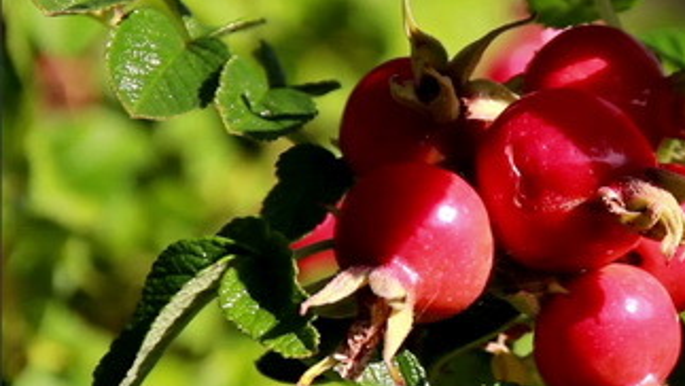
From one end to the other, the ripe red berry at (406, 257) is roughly 3.3 centimetres.
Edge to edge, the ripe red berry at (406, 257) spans 2.0 centimetres.
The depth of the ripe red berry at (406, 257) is 31.0 centimetres.
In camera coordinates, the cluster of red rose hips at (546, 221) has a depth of 31.2 centimetres.
